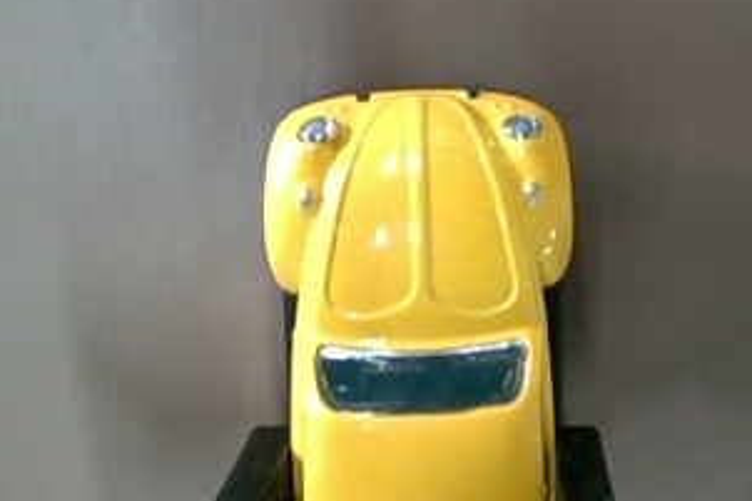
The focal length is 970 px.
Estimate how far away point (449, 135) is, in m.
0.140
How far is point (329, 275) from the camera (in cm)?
13.7
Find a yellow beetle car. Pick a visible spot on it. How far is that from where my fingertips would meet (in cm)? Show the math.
Where the fingertips would meet: pixel (422, 478), depth ~ 16.4 cm
Yellow beetle car: pixel (422, 365), depth ~ 13.4 cm
Forward = object depth - fingertip depth = 13.4 - 16.4 = -3.0 cm
Right of the fingertips ~ 0.2 cm
Down from the fingertips ~ -2.7 cm
Straight-line distance = sqrt(forward**2 + right**2 + down**2) = sqrt((-3.0)**2 + 0.2**2 + (-2.7)**2) = 4.0 cm
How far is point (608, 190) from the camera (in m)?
0.168
